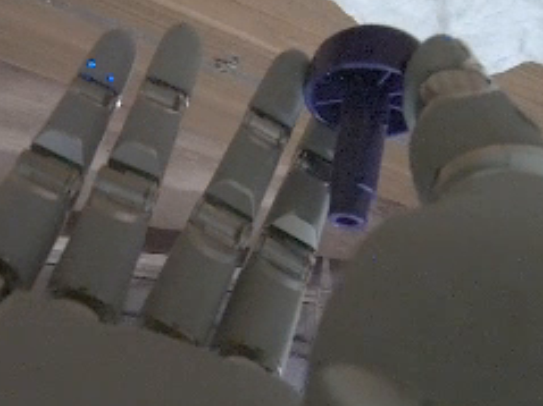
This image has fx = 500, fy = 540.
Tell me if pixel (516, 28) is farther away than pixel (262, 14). no
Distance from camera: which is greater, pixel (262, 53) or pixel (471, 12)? pixel (262, 53)
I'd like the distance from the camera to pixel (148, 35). 43.6 cm
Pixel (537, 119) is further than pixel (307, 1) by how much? 11.2 cm
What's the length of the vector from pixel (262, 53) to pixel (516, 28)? 18.4 cm
